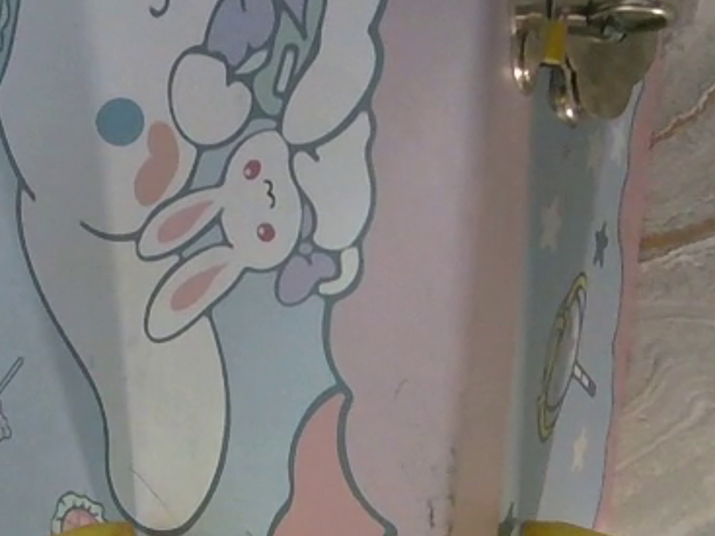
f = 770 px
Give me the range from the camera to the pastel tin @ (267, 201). Maybe 8.3 cm.
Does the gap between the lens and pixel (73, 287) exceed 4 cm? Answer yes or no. yes
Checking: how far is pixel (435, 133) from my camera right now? Depth: 7.5 cm.
